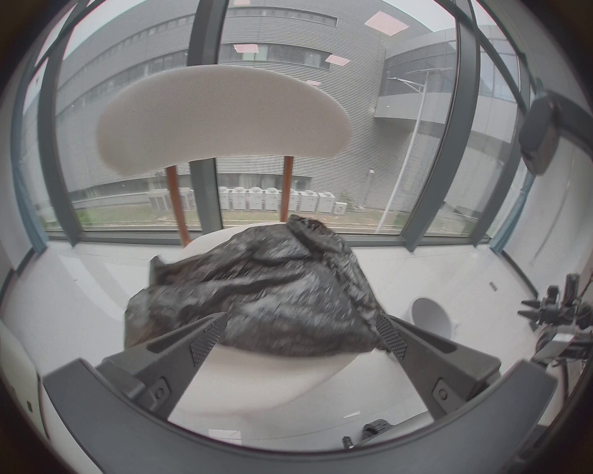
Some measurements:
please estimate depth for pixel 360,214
Around 106.8 cm.

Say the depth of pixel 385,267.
Approximately 98.7 cm.

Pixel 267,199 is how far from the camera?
91.8 cm or so.

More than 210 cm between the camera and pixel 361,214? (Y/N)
N

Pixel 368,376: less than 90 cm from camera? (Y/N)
Y

